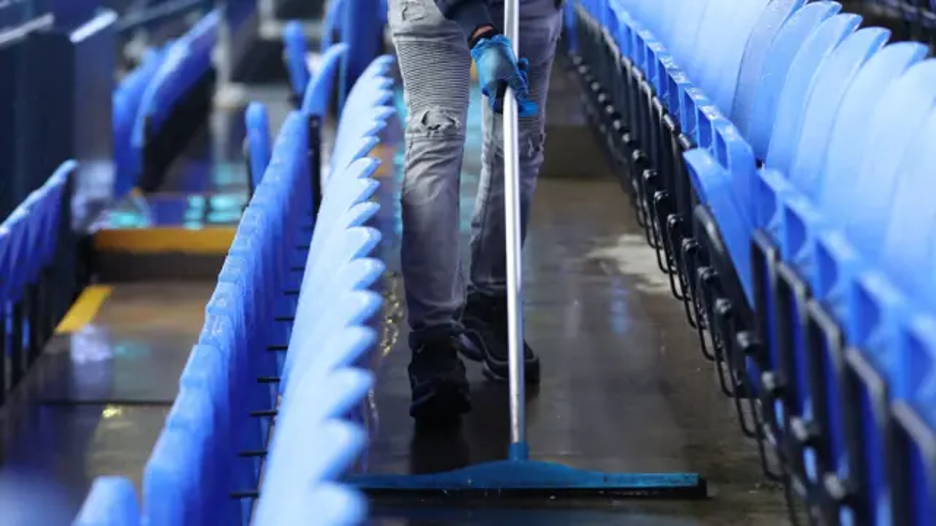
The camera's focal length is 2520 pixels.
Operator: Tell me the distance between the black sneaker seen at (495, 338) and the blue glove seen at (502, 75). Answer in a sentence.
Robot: Measured point to point, the black sneaker seen at (495, 338) and the blue glove seen at (502, 75) are 0.58 meters apart.
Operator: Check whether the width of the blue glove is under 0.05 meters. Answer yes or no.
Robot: No
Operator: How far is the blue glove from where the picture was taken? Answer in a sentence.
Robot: The estimated depth of the blue glove from the camera is 4.12 meters.
